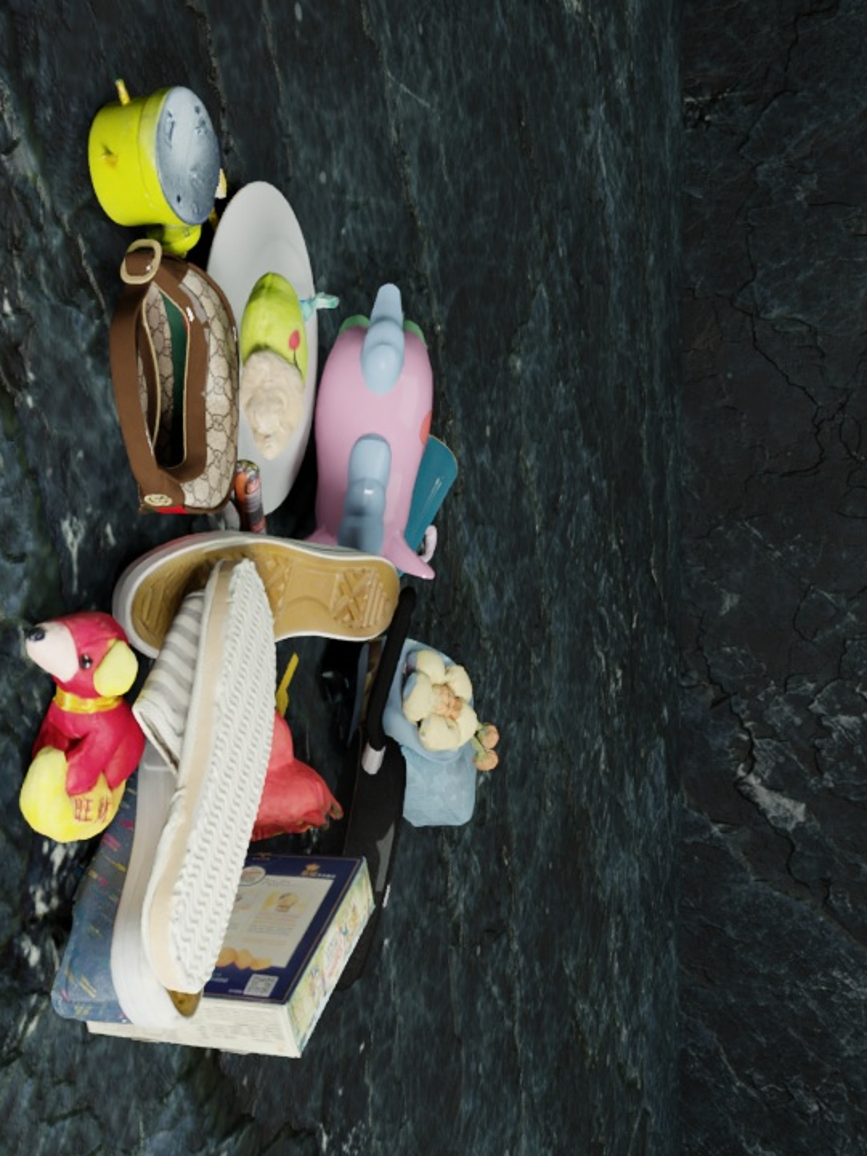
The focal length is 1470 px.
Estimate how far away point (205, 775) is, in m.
0.813
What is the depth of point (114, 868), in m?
0.852
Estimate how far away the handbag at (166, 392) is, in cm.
90.5
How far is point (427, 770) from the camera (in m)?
1.249
